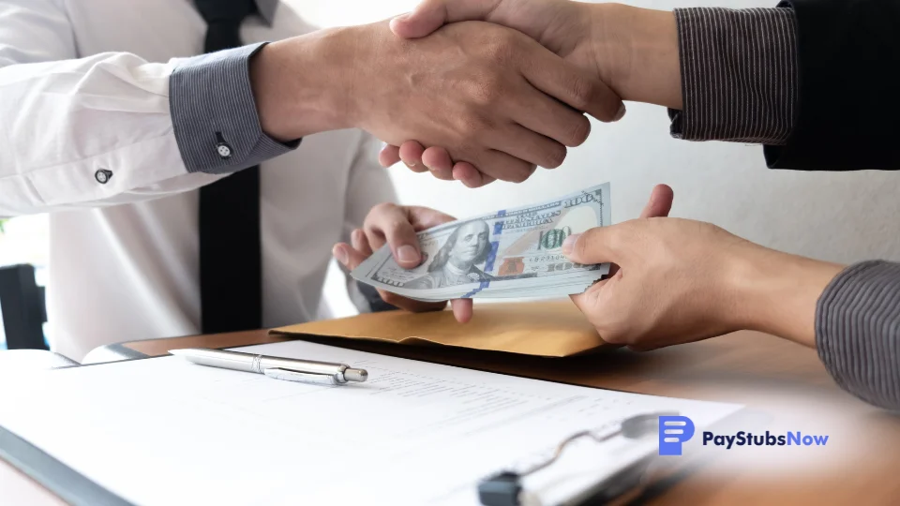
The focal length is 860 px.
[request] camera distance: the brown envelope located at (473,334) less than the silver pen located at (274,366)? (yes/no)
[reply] No
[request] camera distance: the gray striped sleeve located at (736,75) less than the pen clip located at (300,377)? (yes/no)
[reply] No
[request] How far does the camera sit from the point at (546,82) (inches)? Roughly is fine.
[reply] Depth: 24 inches.
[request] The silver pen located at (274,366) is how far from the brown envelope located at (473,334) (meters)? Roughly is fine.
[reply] Around 0.14 meters, point to point.
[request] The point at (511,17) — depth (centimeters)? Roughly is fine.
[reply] It's about 61 centimeters away.
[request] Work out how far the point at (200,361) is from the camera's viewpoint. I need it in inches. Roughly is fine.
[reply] 19 inches from the camera.
